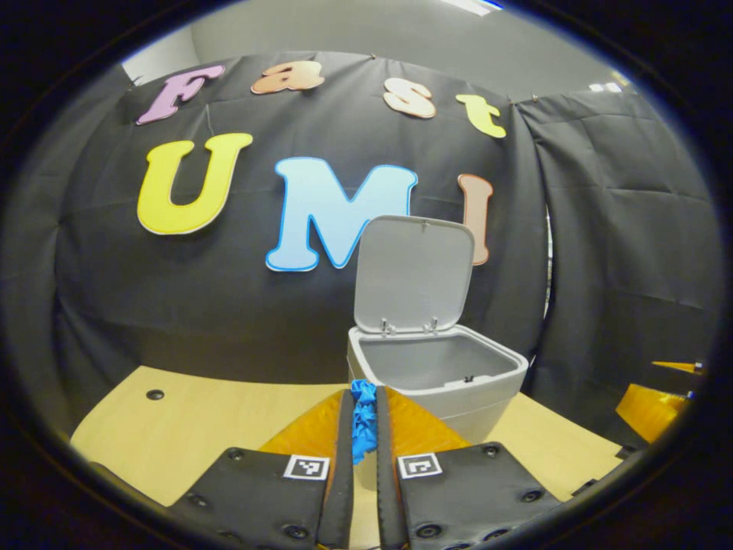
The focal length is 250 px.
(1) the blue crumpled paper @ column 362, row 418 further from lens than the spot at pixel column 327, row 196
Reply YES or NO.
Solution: NO
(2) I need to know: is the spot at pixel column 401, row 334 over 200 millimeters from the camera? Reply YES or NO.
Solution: YES
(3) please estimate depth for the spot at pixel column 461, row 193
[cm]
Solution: about 82.2 centimeters
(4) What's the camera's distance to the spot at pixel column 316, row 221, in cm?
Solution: about 63.2 centimeters
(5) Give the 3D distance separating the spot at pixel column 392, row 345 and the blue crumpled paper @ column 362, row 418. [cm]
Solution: about 32.2 centimeters
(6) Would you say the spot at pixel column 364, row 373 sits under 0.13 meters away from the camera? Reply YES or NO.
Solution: NO
